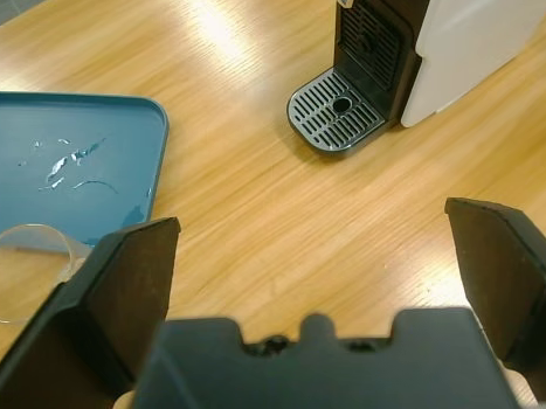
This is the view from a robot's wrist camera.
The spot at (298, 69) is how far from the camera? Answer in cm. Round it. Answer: about 41 cm
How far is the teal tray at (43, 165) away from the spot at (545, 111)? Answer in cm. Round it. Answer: about 53 cm
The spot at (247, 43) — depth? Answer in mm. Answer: about 428 mm
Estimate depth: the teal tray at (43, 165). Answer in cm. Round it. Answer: about 39 cm
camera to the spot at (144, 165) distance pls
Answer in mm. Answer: about 375 mm
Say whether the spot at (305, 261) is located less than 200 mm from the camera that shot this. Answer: no
